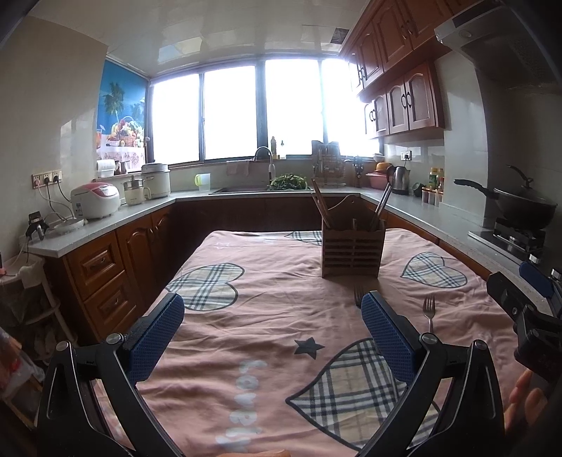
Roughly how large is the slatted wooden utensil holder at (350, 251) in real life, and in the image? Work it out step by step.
Real size ≈ 18.7 cm
Opposite edges: (353, 195), (353, 275)
Apparent size = 275 - 195 = 80 px
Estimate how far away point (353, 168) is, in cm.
180.1
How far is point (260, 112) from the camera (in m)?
2.03
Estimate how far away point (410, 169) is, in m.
1.40
